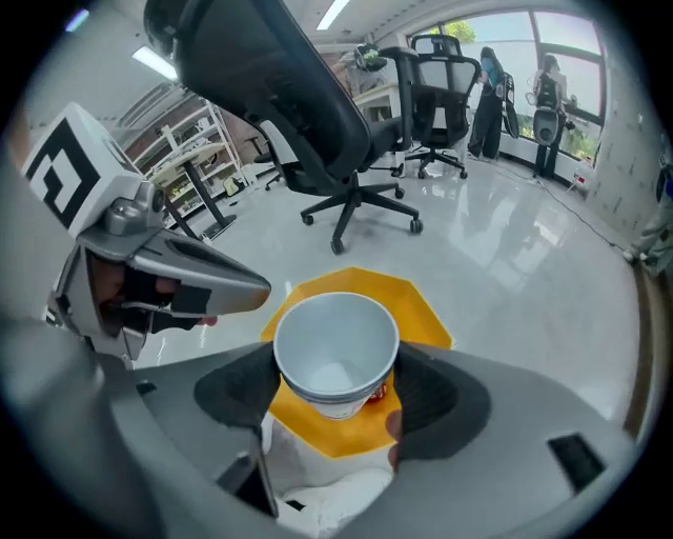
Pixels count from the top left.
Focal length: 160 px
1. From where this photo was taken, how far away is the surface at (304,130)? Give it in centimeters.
35.4
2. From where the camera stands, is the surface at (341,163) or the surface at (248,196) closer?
surface at (341,163)
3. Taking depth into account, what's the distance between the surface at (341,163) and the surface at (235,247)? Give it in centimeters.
99.2
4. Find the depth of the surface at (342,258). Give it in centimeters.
69.8
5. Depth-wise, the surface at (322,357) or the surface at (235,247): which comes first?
surface at (322,357)
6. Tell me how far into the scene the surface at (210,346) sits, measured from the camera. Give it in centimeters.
52.7
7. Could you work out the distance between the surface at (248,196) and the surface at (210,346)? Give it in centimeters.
231.6
